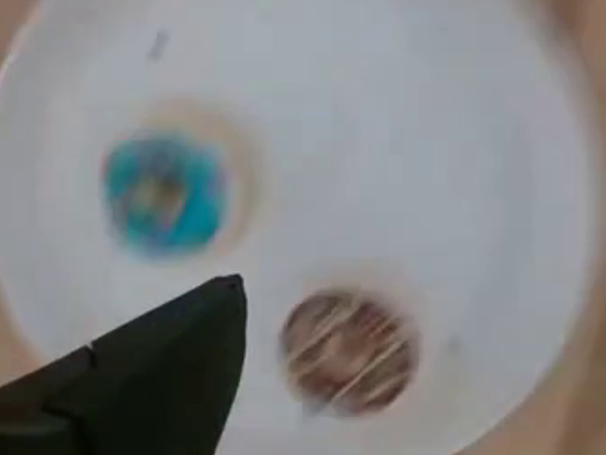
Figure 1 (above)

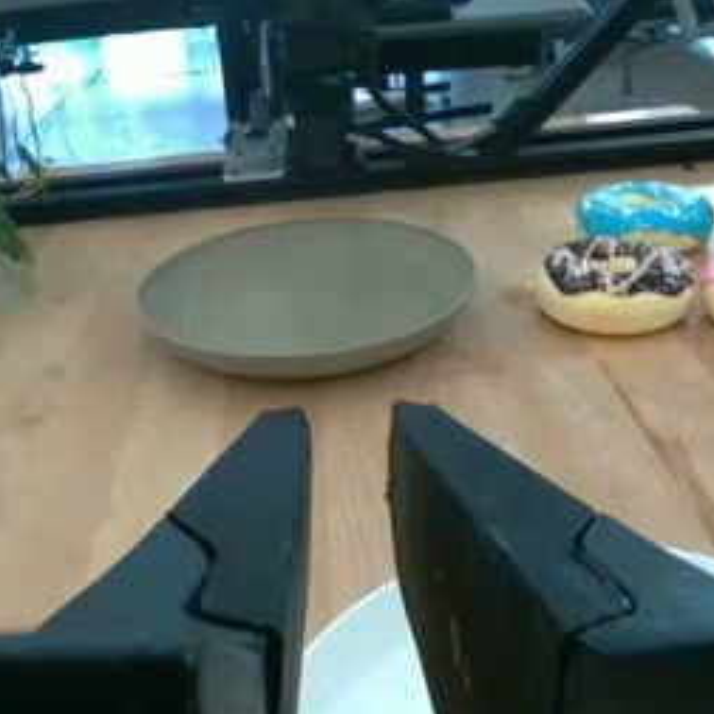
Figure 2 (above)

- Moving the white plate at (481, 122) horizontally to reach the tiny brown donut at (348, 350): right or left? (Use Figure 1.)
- Left
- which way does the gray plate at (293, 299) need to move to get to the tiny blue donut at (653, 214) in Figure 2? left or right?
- Right
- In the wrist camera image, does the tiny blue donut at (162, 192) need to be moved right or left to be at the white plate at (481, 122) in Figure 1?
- Right
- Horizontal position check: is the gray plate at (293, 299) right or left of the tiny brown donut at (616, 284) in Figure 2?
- Left
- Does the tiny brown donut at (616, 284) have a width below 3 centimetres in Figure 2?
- No
